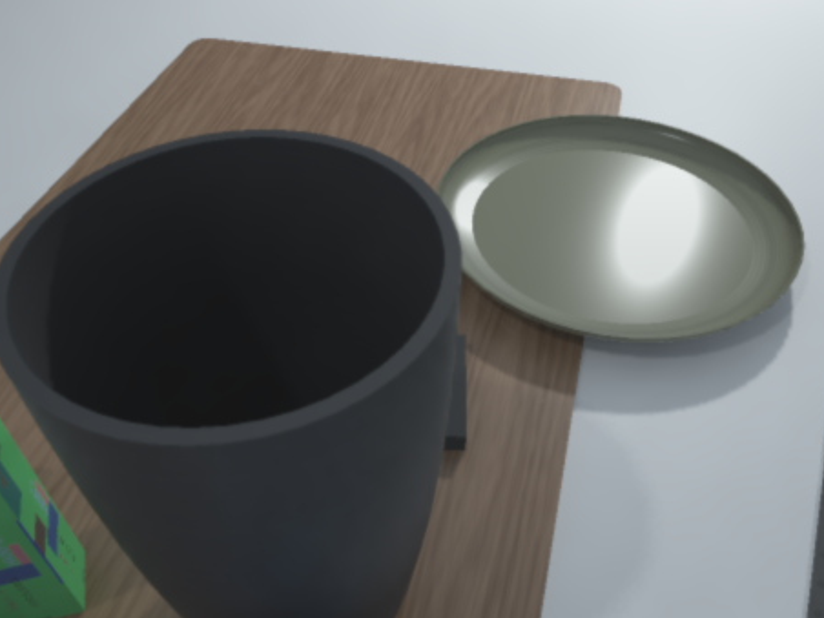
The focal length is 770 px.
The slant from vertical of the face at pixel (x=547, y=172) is 90 degrees.
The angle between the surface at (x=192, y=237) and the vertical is 2 degrees.
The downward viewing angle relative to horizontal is 45 degrees.
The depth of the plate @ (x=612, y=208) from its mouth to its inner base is 1.1 cm.
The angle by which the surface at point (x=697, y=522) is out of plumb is 90 degrees.
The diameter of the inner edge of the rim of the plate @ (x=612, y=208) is 17.1 cm.
